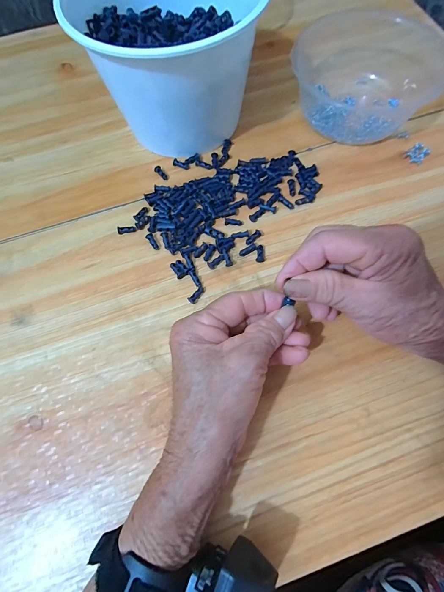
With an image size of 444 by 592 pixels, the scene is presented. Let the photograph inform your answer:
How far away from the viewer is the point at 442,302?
0.184 meters

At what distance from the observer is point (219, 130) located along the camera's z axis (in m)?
0.308

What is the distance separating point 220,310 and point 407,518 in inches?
7.59

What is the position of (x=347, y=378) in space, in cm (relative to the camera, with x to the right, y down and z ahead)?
(10.1, 6.6, 24.0)

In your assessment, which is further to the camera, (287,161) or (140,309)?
(287,161)

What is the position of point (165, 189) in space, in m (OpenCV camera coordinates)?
(-0.057, -0.106, 0.299)

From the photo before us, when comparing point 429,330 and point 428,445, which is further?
point 428,445

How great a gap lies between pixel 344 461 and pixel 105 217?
0.293 meters

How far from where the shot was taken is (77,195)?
30.3cm

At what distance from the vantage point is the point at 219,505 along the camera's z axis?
209 mm

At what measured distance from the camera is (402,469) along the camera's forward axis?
21.6cm

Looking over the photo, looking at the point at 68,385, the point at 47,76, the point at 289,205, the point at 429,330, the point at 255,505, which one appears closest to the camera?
the point at 429,330

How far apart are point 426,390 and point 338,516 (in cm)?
11.5

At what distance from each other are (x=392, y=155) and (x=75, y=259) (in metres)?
0.335

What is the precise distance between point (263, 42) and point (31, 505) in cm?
53.5

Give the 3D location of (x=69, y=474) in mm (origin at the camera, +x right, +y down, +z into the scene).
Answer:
(-120, 140, 236)

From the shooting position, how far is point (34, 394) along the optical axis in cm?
24.3

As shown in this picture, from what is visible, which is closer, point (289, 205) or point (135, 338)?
point (135, 338)

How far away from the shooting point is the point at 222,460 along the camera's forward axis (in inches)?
6.57

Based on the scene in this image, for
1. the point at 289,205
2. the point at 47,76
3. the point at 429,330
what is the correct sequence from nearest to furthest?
the point at 429,330 → the point at 289,205 → the point at 47,76

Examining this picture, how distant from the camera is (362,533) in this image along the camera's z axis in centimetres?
20.4

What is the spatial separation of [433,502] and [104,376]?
0.259 meters

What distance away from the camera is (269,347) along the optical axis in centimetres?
19.1
